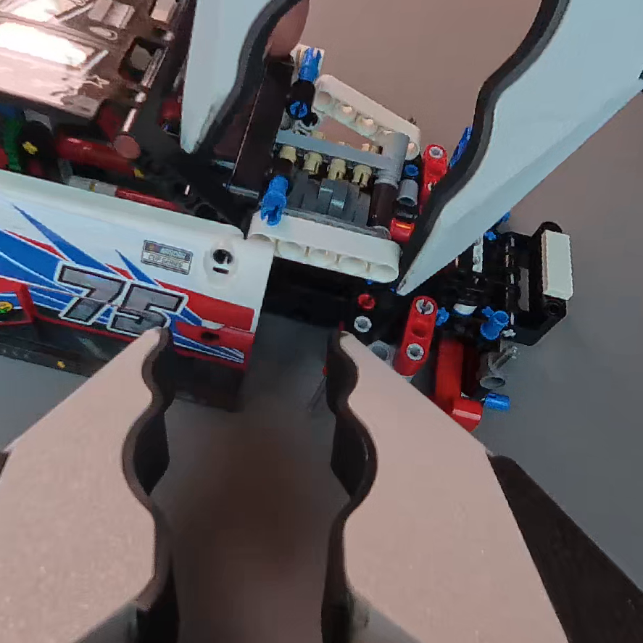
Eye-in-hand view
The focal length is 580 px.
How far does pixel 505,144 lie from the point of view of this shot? About 132 mm.
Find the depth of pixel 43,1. About 142 mm.
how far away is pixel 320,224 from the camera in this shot About 152 mm.
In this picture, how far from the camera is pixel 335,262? About 154 mm.
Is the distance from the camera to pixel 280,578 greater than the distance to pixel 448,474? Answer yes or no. Yes.
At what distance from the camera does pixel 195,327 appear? About 157 mm.
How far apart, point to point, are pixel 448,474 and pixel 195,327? About 88 mm.
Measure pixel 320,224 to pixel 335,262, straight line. About 10 mm.
